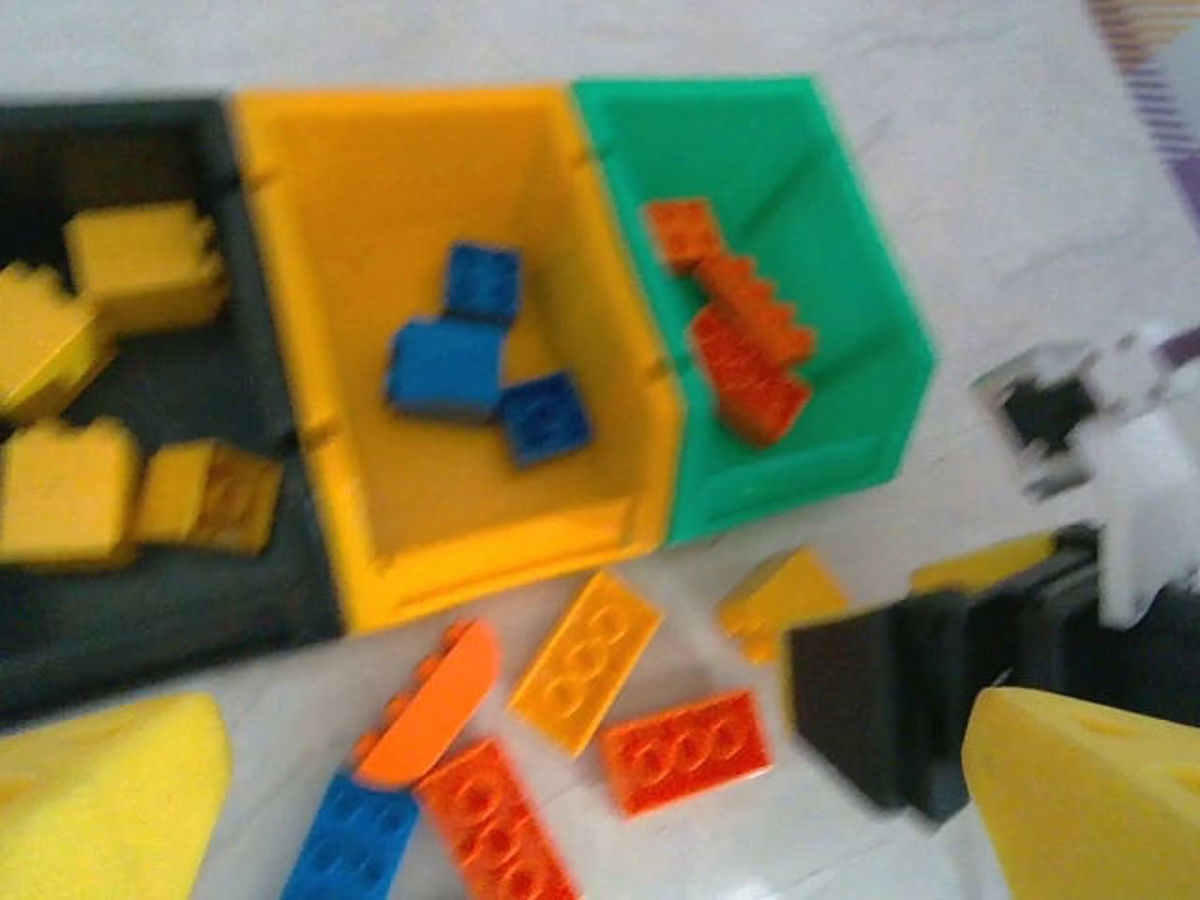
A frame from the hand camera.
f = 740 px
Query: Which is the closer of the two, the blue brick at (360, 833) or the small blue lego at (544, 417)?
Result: The blue brick, by the look of it.
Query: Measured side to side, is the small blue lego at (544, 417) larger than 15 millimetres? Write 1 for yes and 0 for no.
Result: 1
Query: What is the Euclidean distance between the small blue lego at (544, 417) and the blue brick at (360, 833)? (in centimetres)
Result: Roughly 16.4 centimetres.
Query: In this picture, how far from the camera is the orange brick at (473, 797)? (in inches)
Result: Roughly 10.1 inches.
